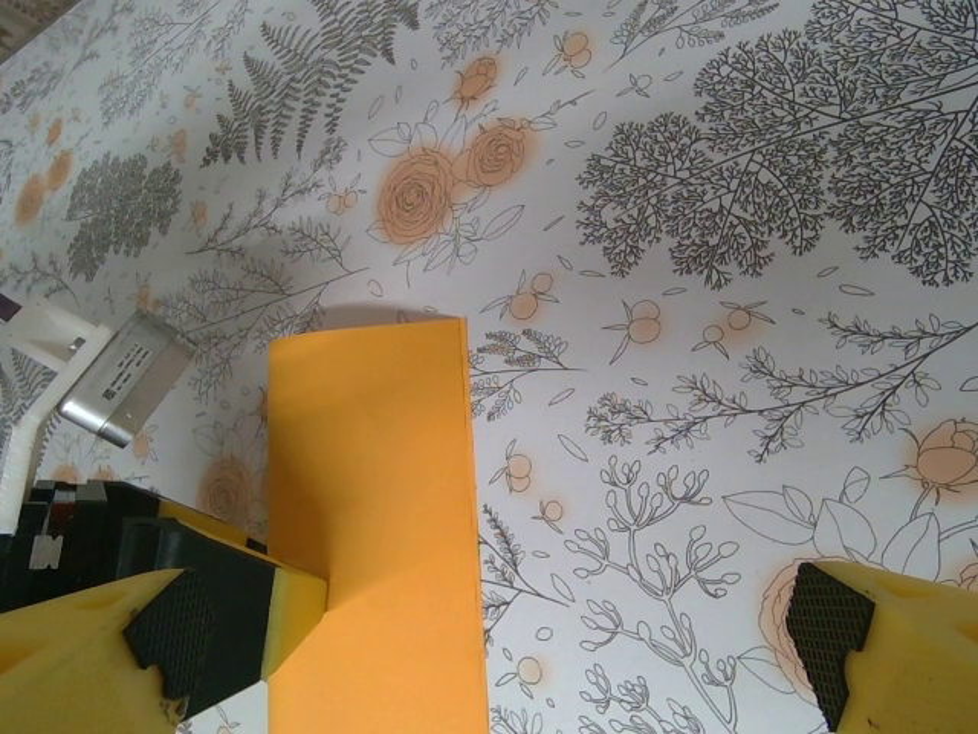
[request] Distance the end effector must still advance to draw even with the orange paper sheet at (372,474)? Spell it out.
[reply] One hundred thirty millimetres.
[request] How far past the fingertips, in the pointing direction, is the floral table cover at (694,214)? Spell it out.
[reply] One hundred thirty-five millimetres.
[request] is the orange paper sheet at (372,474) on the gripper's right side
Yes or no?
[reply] No.
